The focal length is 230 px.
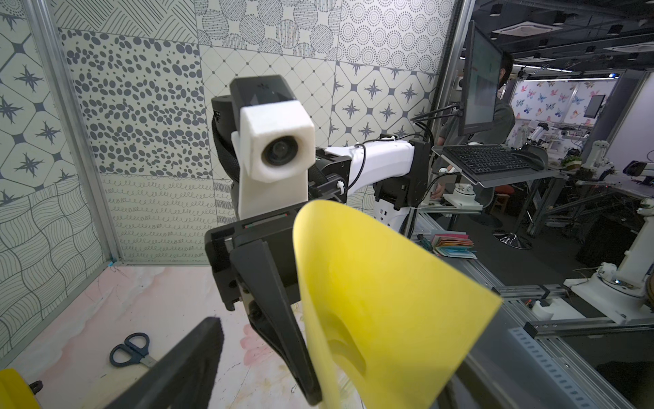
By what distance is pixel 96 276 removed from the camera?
2.251 feet

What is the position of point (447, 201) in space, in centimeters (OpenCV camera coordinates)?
(77.8, 1.5, 143.6)

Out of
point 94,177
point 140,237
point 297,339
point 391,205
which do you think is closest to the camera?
point 297,339

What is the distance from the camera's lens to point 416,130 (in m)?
0.755

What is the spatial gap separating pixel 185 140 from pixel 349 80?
1.661 ft

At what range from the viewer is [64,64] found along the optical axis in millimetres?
574

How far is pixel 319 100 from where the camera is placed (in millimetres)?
671

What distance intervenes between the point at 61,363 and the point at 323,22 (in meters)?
0.929

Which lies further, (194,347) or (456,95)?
(456,95)

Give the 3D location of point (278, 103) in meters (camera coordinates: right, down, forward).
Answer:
(-0.022, -0.043, 0.112)

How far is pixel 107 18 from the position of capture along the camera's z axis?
54.9cm

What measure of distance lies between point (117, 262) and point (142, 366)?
453mm

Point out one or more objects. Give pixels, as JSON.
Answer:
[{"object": "paper", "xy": [389, 300]}]

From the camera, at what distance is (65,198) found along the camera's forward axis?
2.024 feet

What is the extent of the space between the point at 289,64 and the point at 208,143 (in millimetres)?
315

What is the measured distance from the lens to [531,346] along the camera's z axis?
601 millimetres

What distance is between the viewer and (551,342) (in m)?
0.616

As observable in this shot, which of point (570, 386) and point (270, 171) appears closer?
point (270, 171)
